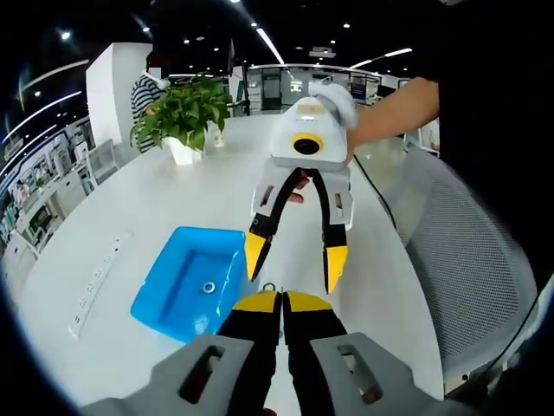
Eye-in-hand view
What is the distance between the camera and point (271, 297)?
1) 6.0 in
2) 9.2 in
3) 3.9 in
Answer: 3) 3.9 in
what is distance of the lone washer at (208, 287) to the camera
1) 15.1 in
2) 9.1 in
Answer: 2) 9.1 in
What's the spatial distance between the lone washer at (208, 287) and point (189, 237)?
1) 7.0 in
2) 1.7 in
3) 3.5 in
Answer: 3) 3.5 in
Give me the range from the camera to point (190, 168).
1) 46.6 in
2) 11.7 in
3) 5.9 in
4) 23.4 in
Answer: 4) 23.4 in
